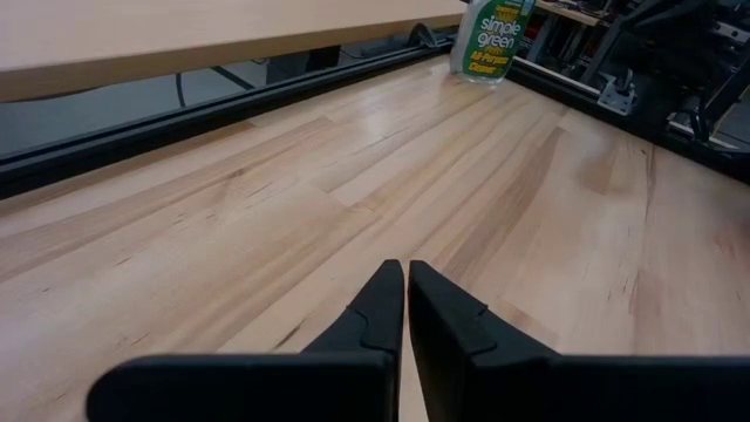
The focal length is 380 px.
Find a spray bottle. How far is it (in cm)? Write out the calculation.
Position in the image: (496, 18)
Edge pixels: (461, 25), (518, 46)
Apparent span = √((518 − 461)² + (46 − 25)²) = 61 px
Real span ≈ 10.2 cm
Depth = focal length × real span / apparent span = 380 × 10.2 / 61 = 63.5 cm
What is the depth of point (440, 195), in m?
0.371
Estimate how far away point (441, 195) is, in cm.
37.1
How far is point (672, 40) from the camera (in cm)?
47.0
